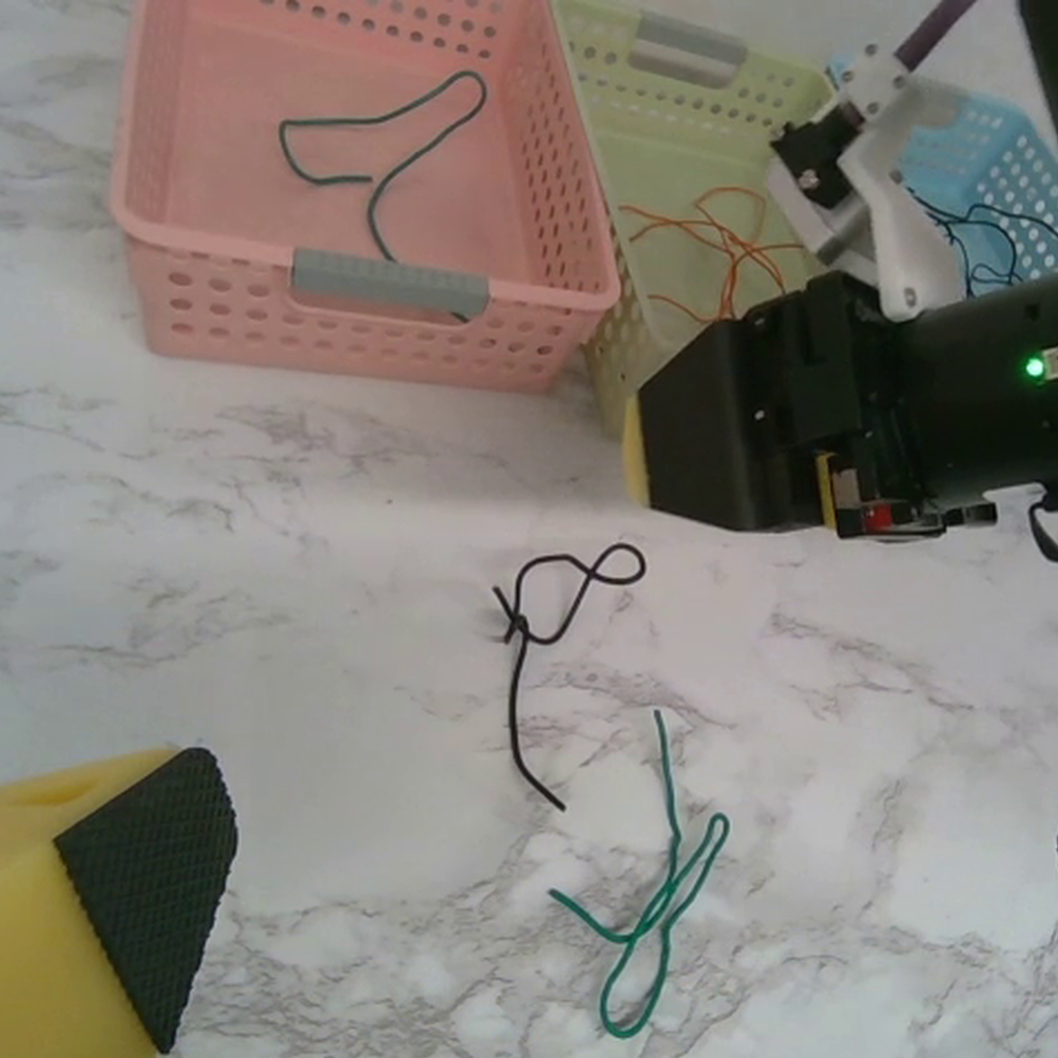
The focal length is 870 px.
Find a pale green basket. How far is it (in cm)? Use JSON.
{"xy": [684, 106], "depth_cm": 60.7}
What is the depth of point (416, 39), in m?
0.551
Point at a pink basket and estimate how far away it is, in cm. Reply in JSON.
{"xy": [257, 268], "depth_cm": 34.4}
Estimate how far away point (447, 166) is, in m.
0.528
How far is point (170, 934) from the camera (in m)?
0.087
